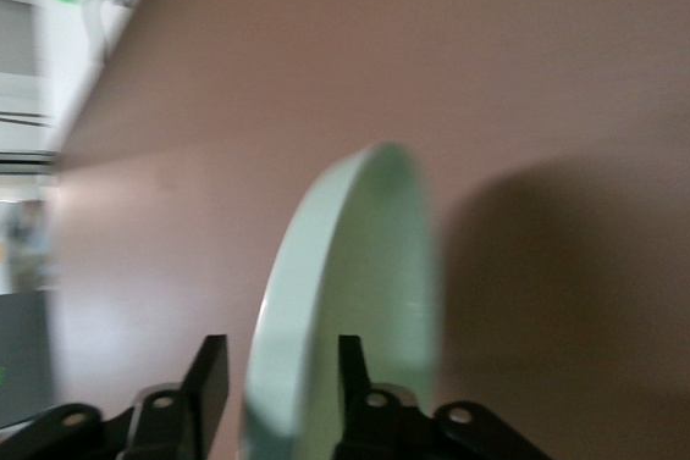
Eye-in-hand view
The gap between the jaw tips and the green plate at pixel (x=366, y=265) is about 7.0 cm.
